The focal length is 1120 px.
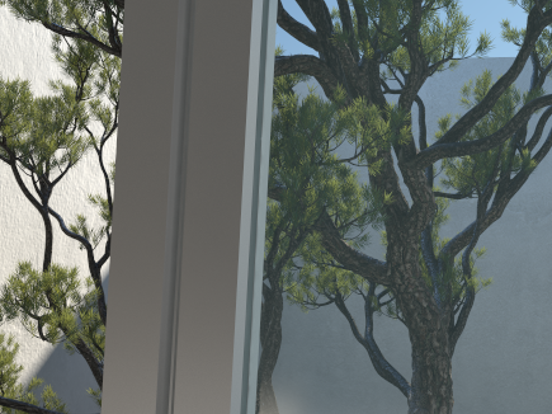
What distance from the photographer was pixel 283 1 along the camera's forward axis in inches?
14.0

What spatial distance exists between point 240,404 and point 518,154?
4.4 inches

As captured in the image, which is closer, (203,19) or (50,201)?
(203,19)

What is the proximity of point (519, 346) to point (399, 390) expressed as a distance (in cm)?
4

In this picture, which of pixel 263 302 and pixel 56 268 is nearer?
pixel 263 302

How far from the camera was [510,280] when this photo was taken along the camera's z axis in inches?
12.6

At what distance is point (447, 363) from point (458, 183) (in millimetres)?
53

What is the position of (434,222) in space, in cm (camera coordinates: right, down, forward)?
(5, 0, 33)

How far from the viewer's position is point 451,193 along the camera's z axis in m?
0.33

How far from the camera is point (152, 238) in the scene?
0.35 m

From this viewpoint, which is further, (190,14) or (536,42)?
(190,14)

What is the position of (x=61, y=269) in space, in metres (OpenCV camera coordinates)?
(-0.57, 0.17, 3.06)

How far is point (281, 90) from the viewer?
0.35 meters

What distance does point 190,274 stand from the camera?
0.34 metres

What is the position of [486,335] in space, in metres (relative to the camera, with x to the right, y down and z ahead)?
(0.06, 0.04, 0.32)

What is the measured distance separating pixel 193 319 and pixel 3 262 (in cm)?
410

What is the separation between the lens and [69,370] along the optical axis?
187 inches

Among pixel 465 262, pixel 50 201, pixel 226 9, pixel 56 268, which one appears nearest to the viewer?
pixel 465 262

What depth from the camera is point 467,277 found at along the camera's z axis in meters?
0.32

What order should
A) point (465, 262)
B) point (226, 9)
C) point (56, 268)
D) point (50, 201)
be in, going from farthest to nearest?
1. point (50, 201)
2. point (56, 268)
3. point (226, 9)
4. point (465, 262)

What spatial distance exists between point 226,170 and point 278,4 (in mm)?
55

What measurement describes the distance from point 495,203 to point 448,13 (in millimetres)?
59

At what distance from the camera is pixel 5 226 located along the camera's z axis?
433cm
